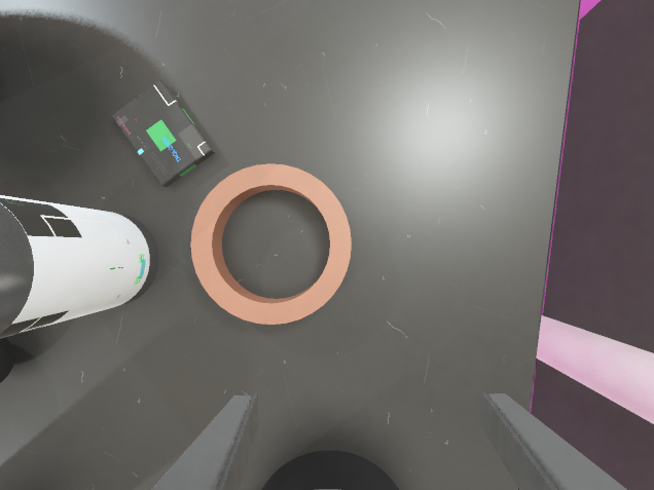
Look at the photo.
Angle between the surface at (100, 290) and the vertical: 0°
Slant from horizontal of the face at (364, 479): 88°
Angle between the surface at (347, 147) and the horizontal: 0°
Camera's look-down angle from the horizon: 89°
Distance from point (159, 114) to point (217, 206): 8 centimetres
